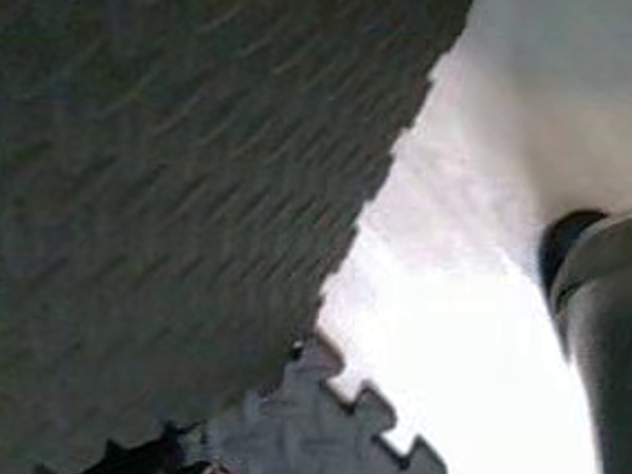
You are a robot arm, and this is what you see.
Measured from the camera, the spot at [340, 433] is sixty-four centimetres away.
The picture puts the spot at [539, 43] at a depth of fifty-nine centimetres.
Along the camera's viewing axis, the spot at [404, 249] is sixty-three centimetres out.
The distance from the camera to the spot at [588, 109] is fifty-eight centimetres.
